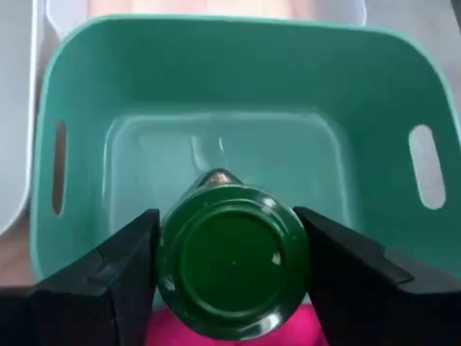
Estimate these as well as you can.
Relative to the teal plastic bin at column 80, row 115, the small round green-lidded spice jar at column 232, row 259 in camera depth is closer.
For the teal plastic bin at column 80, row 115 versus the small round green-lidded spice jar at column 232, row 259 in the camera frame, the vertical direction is up.
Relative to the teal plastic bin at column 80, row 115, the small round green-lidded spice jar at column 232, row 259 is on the right in the image.
